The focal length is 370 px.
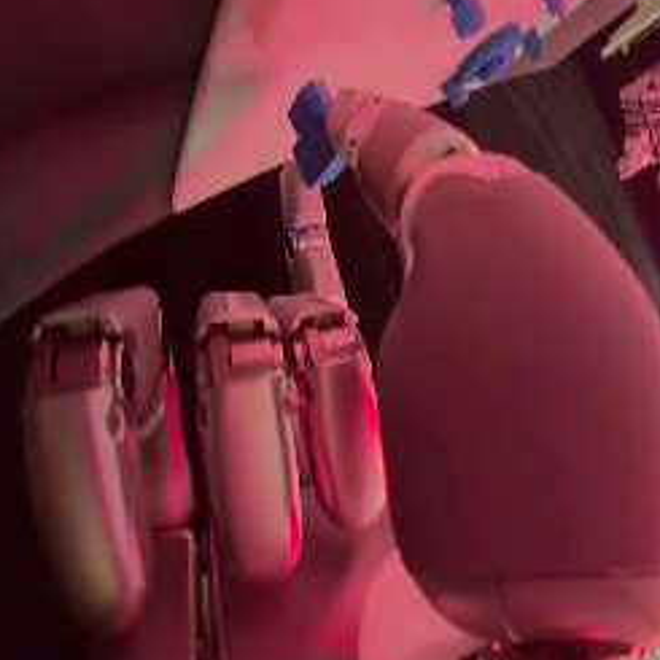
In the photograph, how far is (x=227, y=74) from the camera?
10.5 cm

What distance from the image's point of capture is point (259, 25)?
0.08 metres

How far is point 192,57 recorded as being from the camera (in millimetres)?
96

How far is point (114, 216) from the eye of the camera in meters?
0.15

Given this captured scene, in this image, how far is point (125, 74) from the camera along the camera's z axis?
0.09m

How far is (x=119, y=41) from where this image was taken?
7.4 centimetres

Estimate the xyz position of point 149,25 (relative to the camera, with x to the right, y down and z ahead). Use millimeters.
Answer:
(-50, -60, 75)

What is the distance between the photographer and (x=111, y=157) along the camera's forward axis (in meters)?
0.11

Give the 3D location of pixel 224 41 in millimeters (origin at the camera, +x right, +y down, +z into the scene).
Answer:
(-33, -65, 90)

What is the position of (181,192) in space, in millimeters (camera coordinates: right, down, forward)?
(-73, -50, 163)

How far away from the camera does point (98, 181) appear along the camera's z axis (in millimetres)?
121

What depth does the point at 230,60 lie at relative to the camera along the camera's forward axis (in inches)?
3.89
